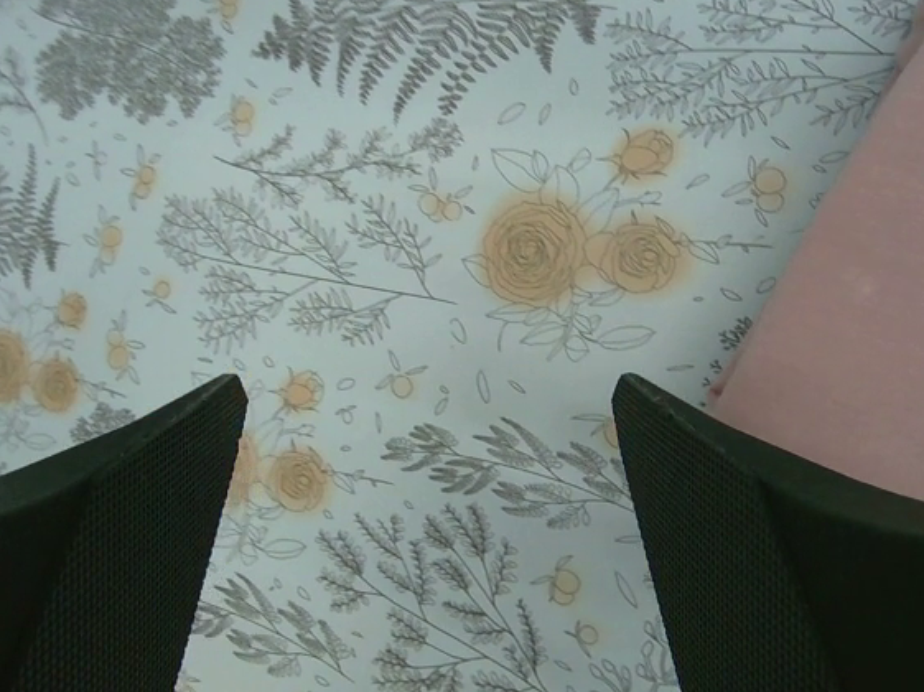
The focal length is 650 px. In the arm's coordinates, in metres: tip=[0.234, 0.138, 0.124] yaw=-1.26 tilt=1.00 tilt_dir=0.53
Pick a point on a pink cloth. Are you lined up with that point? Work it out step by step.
Pink cloth: pixel (845, 373)
Spot straight below the gripper: (524, 378)
Error right in the image ~ 0.100 m
Error up in the image ~ 0.004 m
Image right, in the arm's axes = (cos(yaw), sin(yaw)) = (cos(-1.26), sin(-1.26)) = (0.306, -0.952)
Image up, in the arm's axes = (-sin(yaw), cos(yaw)) = (0.952, 0.306)
Move = error right * image right + error up * image up = 0.100 * (0.306, -0.952) + 0.004 * (0.952, 0.306) = (0.034, -0.094) m
Target = tip + move = (0.234, 0.138) + (0.034, -0.094) = (0.268, 0.044) m
Length of the move = sqrt(0.034**2 + (-0.094)**2) = 0.100 m
Lined up (within 0.02 m)? 0.100 >= 0.02, so no
